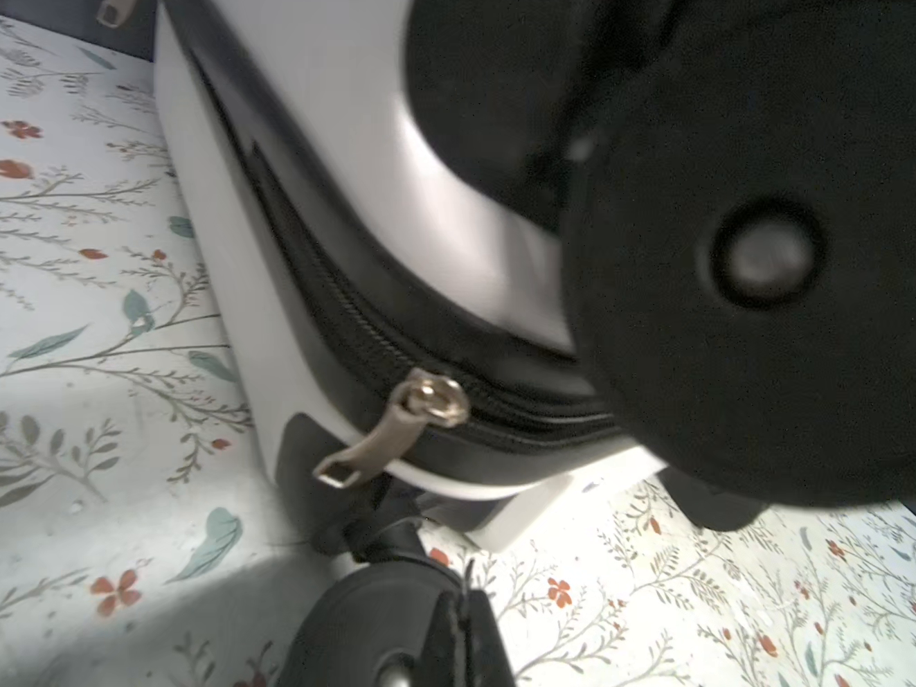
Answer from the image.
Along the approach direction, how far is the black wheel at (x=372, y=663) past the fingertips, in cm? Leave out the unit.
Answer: 0.9
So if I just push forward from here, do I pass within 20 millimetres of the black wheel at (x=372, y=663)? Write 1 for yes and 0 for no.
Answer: 0
